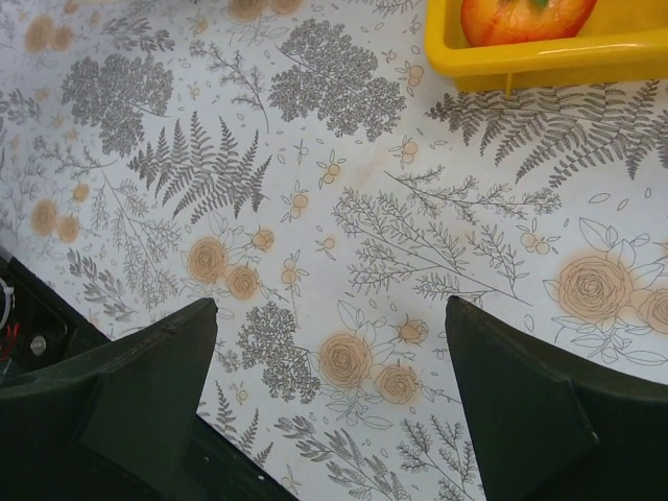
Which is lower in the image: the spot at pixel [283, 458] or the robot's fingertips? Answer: The spot at pixel [283, 458].
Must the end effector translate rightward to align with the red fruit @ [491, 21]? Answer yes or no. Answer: yes
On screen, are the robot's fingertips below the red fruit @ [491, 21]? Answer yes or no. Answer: Yes.
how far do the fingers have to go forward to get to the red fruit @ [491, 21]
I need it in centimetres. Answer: 17.5 cm forward.
